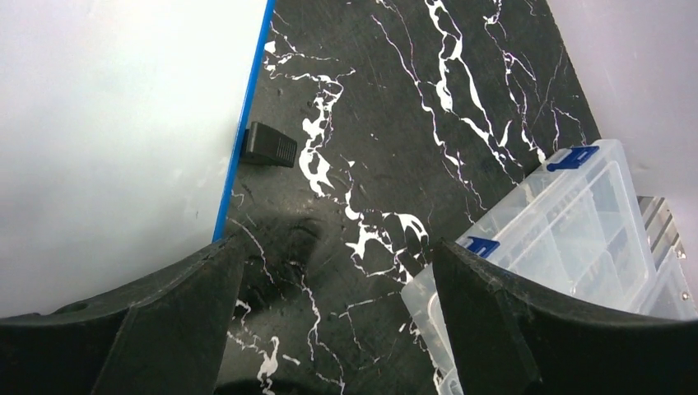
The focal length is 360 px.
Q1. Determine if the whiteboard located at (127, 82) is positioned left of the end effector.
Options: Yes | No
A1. Yes

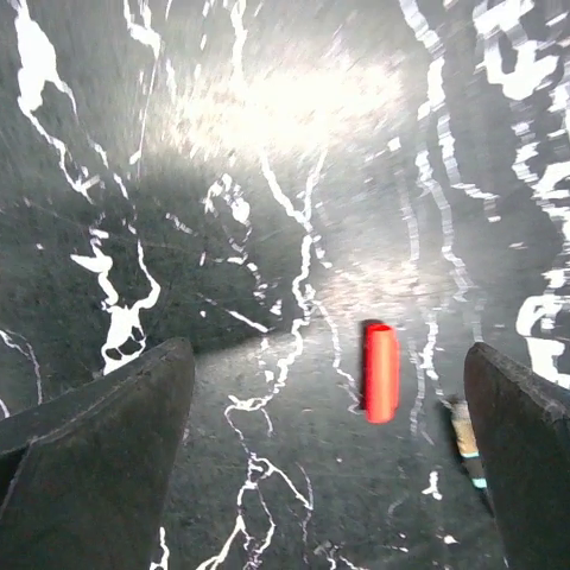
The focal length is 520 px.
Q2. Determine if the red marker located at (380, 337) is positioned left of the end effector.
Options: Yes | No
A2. No

